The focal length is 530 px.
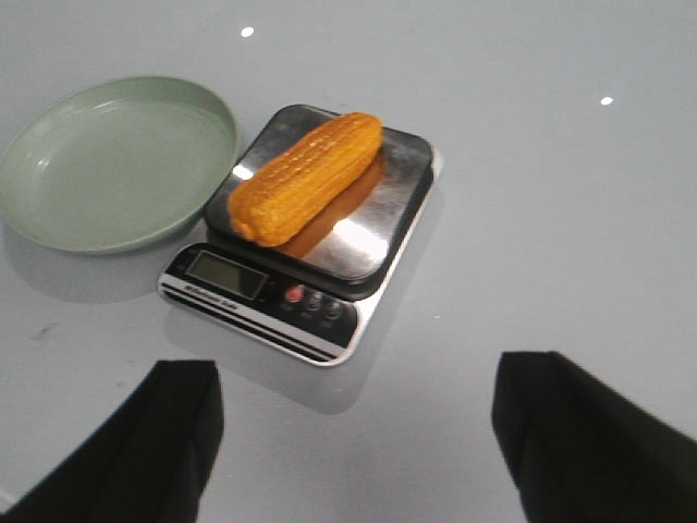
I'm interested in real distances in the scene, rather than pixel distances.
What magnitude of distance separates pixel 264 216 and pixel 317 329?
7.8 centimetres

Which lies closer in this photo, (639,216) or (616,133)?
(639,216)

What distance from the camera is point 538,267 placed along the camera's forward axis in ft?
1.25

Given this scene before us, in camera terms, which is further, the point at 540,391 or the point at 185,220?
the point at 185,220

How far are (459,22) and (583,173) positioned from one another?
0.23 m

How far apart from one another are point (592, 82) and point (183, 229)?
382 mm

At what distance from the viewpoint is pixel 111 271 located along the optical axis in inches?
15.88

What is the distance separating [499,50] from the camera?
1.728ft

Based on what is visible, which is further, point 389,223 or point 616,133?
point 616,133

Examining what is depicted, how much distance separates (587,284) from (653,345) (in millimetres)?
55

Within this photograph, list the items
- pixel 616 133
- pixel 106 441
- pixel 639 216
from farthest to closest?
pixel 616 133
pixel 639 216
pixel 106 441

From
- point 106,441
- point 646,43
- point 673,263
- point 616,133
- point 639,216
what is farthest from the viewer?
point 646,43

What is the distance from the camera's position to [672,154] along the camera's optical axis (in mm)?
435

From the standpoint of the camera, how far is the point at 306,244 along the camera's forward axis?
360mm

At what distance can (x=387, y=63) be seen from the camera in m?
0.53

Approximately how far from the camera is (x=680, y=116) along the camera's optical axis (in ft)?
1.50

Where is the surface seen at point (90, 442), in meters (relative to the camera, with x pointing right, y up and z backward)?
(-0.040, -0.030, -0.084)

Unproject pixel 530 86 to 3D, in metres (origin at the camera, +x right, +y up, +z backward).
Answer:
(0.169, 0.148, -0.492)

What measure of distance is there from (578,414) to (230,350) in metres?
0.30

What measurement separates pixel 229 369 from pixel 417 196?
0.18 m

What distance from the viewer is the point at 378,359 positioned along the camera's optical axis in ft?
1.14

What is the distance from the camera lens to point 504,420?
106 mm

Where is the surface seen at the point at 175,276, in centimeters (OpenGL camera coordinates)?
(-11.7, -1.9, -36.9)
